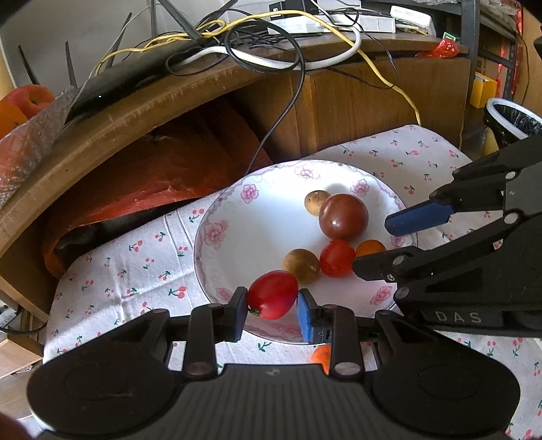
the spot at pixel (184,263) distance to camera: 23.2 cm
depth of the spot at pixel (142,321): 8.0 cm
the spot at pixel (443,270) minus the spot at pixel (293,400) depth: 4.5 cm
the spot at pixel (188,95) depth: 17.0 cm
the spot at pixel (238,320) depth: 11.3 cm
